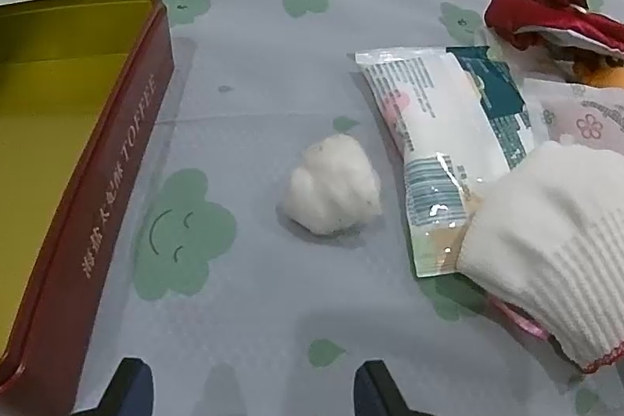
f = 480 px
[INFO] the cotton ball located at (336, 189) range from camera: 182 millimetres.
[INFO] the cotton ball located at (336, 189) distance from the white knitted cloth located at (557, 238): 89 millimetres.
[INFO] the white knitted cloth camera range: 153 millimetres.
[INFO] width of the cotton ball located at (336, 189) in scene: 40 millimetres.
